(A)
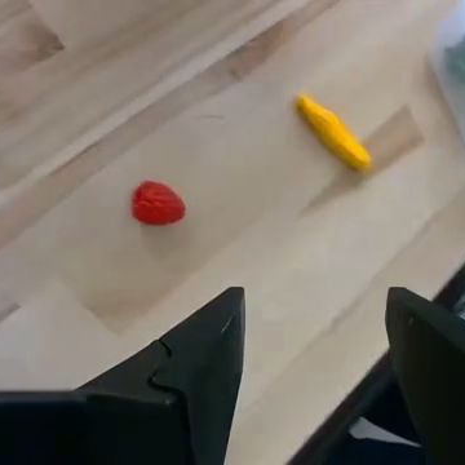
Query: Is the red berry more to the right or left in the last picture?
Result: left
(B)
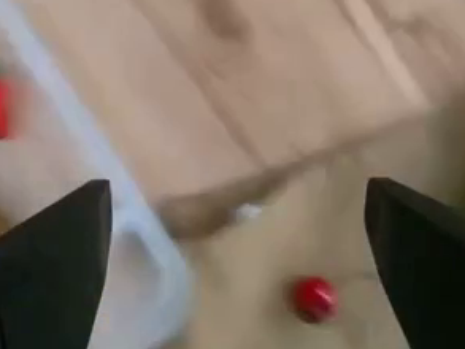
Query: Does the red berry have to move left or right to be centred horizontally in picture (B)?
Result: left
